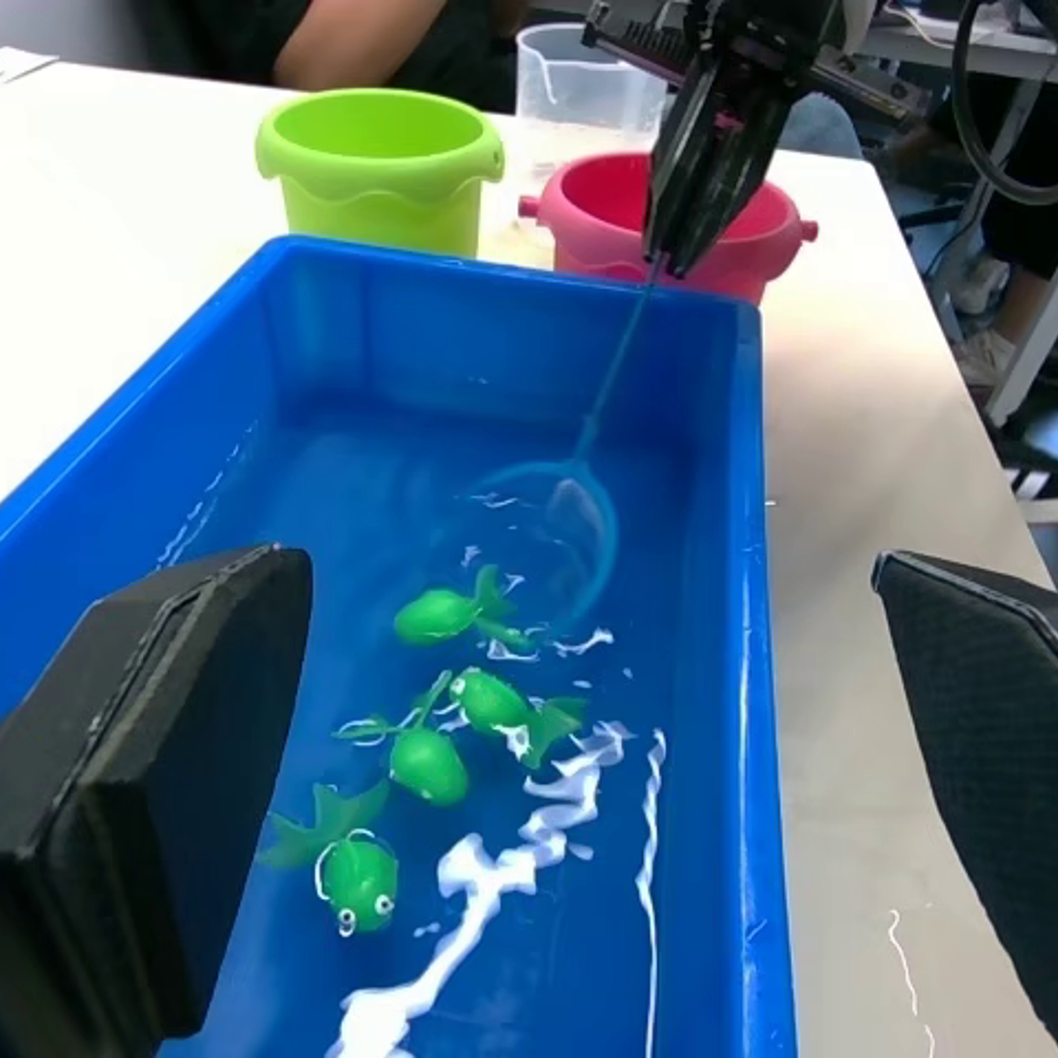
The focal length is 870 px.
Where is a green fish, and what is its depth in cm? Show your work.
Pixel: (494, 706)
Opposite edges: (458, 704), (564, 736)
Size in the image = sqrt((564 - 458)^2 + (736 - 704)^2) = 111 px
True size ≈ 3.0 cm
Depth = focal length * true size / size in the image = 870 * 3.0 / 111 = 23.5 cm
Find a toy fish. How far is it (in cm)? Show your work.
Pixel: (358, 871)
Opposite edges: (265, 864), (393, 856)
Size in the image = sqrt((393 - 265)^2 + (864 - 856)^2) = 128 px
True size ≈ 3.1 cm
Depth = focal length * true size / size in the image = 870 * 3.1 / 128 = 21.1 cm
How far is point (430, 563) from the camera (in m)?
0.282
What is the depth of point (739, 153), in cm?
26.2
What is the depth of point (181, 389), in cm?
26.5
